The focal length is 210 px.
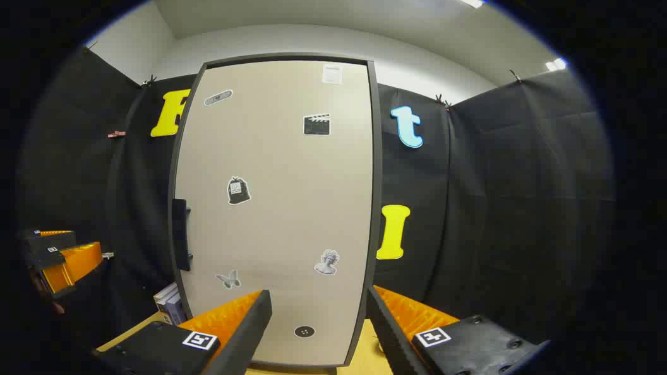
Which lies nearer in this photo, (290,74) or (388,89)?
(290,74)

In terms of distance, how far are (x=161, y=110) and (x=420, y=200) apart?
160.9cm

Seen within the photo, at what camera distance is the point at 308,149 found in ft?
1.158

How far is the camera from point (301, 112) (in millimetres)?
355

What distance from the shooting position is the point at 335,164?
1.175ft

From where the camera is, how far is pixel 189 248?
308 mm

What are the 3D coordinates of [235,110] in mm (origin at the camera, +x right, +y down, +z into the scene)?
(-188, -175, 338)

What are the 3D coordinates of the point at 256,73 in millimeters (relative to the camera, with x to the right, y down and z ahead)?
(-158, -284, 350)

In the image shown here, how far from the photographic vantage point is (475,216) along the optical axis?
29.79 inches

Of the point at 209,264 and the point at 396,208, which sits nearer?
the point at 209,264

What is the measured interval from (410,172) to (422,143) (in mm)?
244

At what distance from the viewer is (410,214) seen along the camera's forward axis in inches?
48.33

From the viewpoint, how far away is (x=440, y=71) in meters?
1.434

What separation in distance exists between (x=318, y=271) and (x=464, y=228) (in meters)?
0.819

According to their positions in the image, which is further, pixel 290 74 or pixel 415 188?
pixel 415 188

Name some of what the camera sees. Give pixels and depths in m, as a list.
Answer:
- handle [180, 234]: 0.294 m

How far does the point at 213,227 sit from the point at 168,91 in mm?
998

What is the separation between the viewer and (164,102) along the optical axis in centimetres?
66.6
